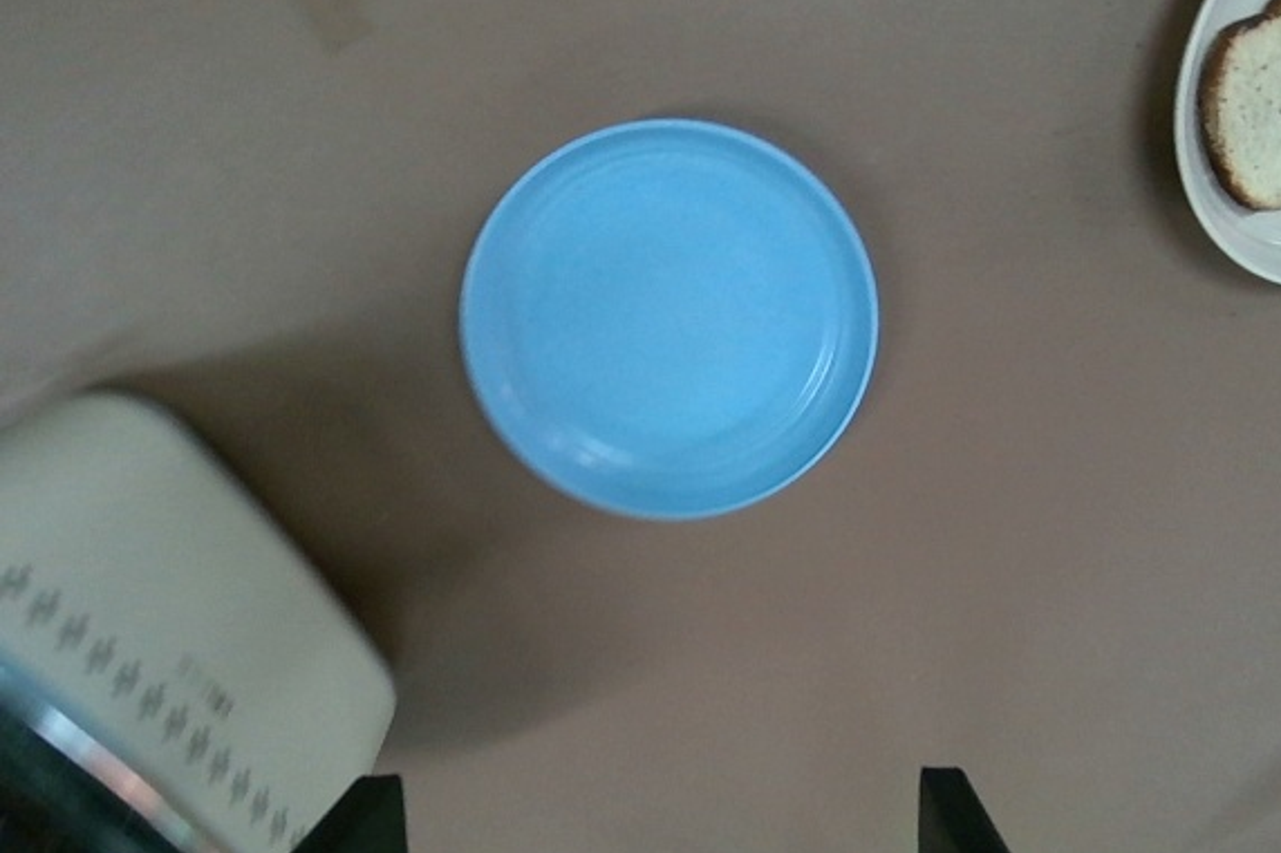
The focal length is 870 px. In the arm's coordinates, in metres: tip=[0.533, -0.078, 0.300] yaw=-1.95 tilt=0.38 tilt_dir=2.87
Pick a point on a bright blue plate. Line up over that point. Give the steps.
Bright blue plate: pixel (668, 319)
Where the gripper would land: (673, 316)
Error right in the picture: about -0.003 m
Error up in the picture: about -0.001 m
Picture right, in the arm's axes = (cos(yaw), sin(yaw)) = (cos(-1.95), sin(-1.95)) = (-0.370, -0.929)
Picture up, in the arm's axes = (-sin(yaw), cos(yaw)) = (0.929, -0.370)
Move = error right * picture right + error up * picture up = -0.003 * (-0.370, -0.929) + (-0.001) * (0.929, -0.370) = (0.000, 0.003) m
Goal = tip + move = (0.533, -0.078) + (0.000, 0.003) = (0.533, -0.075) m
Distance to move = sqrt(0.000^2 + 0.003^2) = 0.003 m
Lined up before the move (within 0.02 m)? 0.003 < 0.02, so yes
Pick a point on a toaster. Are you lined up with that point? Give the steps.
Toaster: pixel (157, 632)
Where the gripper would land: (673, 316)
Error right in the picture: about -0.221 m
Error up in the picture: about -0.092 m
Picture right, in the arm's axes = (cos(yaw), sin(yaw)) = (cos(-1.95), sin(-1.95)) = (-0.370, -0.929)
Picture up, in the arm's axes = (-sin(yaw), cos(yaw)) = (0.929, -0.370)
Move = error right * picture right + error up * picture up = -0.221 * (-0.370, -0.929) + (-0.092) * (0.929, -0.370) = (-0.004, 0.239) m
Goal = tip + move = (0.533, -0.078) + (-0.004, 0.239) = (0.529, 0.161) m
Distance to move = sqrt((-0.004)^2 + 0.239^2) = 0.239 m
Lined up (within 0.02 m)? 0.239 >= 0.02, so no
